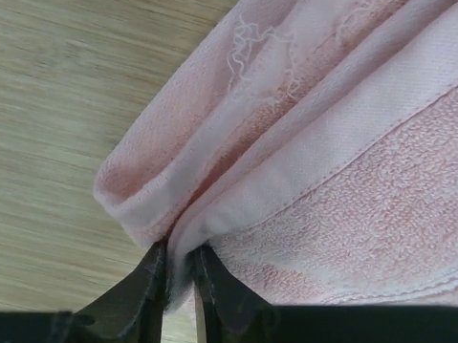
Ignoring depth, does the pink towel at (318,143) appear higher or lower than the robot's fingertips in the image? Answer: Higher.
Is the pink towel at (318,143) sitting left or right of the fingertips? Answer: Right.
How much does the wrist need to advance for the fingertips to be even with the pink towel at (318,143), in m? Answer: 0.018 meters.
